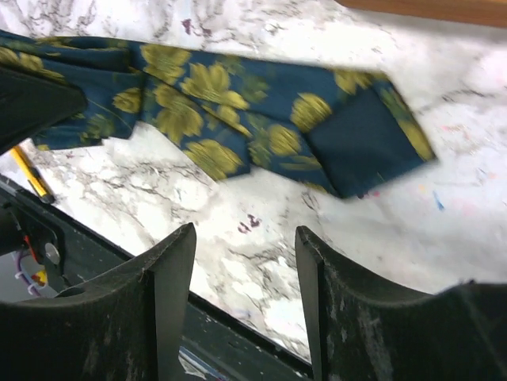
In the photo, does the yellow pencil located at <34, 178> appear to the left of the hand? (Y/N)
Y
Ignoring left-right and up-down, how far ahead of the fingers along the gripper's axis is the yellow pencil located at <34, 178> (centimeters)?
16.0 centimeters in the pointing direction.
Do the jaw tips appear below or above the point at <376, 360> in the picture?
The jaw tips appear above the point at <376, 360> in the picture.
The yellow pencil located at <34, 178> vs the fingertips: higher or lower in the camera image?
In the camera image, the yellow pencil located at <34, 178> appears higher than the fingertips.
